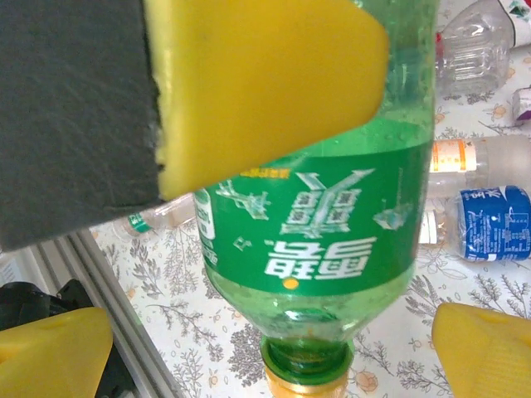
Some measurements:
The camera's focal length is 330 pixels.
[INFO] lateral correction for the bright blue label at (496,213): Right.
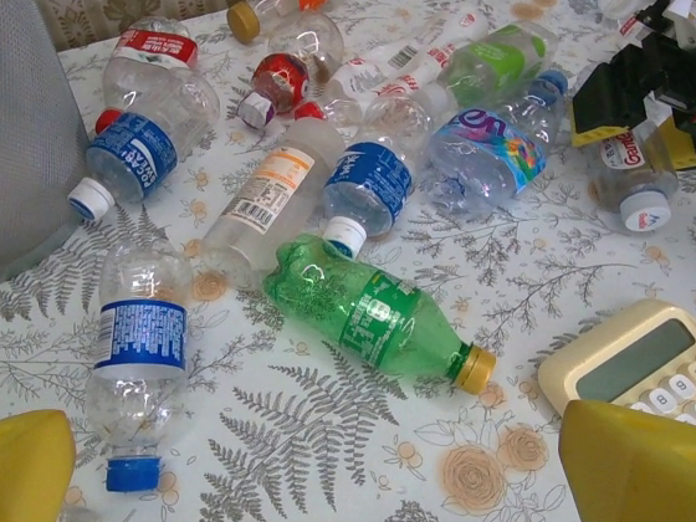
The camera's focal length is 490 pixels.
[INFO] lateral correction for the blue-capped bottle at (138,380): Left.
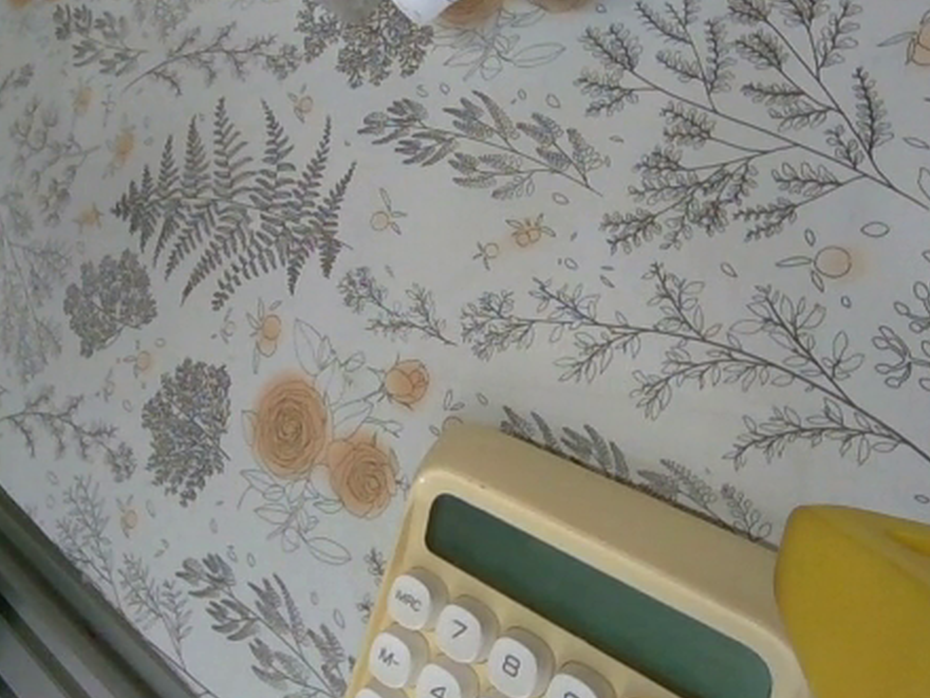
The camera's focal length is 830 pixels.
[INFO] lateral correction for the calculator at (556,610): Right.
